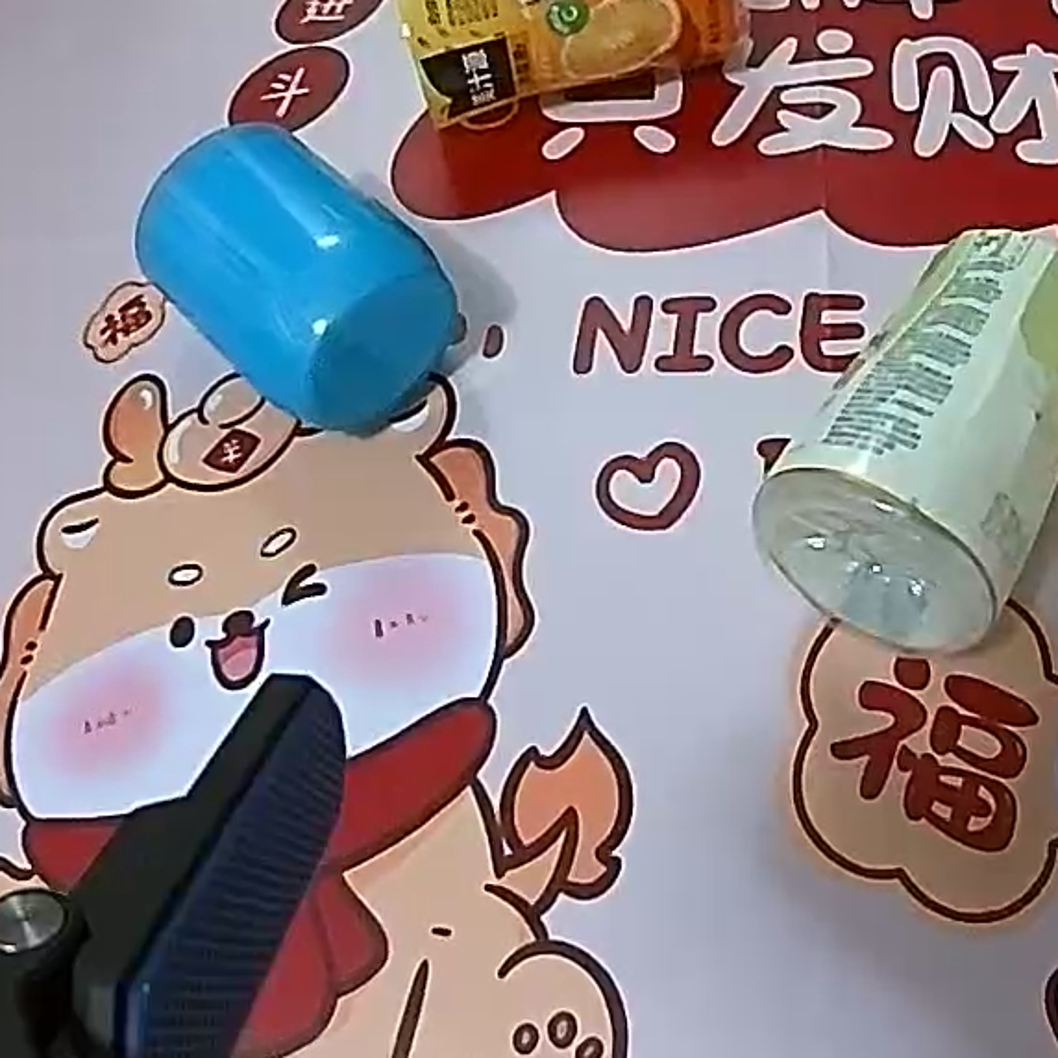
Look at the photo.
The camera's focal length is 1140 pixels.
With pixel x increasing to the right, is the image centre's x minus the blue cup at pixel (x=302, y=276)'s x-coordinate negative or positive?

positive

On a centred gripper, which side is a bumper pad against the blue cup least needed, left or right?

right

